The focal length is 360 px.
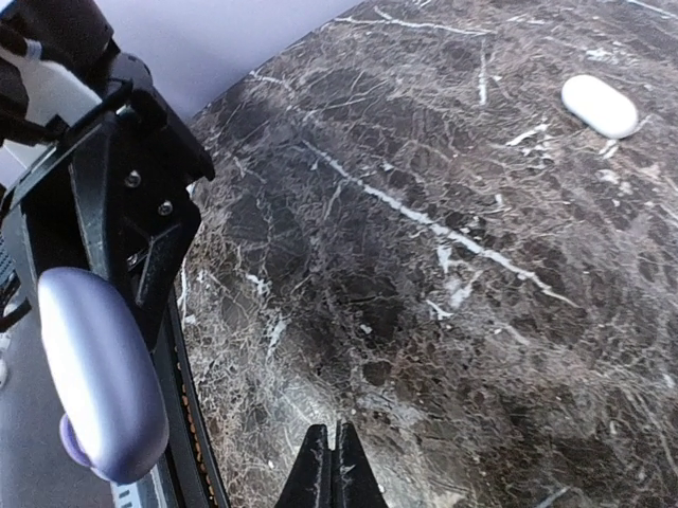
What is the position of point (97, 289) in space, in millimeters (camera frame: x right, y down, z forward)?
(-59, 9, 80)

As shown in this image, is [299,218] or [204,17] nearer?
[299,218]

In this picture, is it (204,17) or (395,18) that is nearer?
(395,18)

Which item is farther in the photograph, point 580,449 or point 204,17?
point 204,17

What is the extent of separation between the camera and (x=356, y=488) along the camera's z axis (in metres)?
0.062

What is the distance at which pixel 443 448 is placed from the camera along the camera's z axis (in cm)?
16.4

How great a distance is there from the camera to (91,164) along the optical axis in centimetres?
10.8

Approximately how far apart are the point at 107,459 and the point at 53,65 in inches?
5.56

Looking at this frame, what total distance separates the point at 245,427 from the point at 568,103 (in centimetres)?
33.2

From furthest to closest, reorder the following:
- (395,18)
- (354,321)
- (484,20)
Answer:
(395,18)
(484,20)
(354,321)

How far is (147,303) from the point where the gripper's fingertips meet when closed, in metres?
0.076

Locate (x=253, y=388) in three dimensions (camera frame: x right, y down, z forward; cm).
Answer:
(-5.1, 9.1, 23.1)

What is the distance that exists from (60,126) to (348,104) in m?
0.282

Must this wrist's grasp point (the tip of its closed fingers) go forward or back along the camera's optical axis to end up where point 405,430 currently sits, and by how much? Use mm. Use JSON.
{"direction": "forward", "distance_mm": 84}

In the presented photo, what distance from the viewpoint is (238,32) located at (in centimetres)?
49.8

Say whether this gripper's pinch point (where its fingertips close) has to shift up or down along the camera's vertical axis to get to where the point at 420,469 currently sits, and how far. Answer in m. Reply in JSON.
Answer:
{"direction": "down", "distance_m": 0.060}

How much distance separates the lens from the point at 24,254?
107 mm

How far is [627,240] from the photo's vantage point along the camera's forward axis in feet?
0.546

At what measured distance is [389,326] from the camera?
0.700 ft

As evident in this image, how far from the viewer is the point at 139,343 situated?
0.266 feet

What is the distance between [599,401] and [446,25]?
1.347ft

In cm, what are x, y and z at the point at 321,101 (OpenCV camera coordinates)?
(-0.8, -16.8, 37.4)

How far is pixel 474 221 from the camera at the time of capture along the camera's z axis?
0.222 meters

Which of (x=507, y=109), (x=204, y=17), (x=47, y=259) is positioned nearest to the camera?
(x=47, y=259)

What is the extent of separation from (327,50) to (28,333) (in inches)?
25.27

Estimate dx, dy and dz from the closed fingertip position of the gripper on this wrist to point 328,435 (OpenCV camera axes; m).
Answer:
(0.000, 0.053, 0.100)

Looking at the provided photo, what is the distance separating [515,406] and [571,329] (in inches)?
2.03
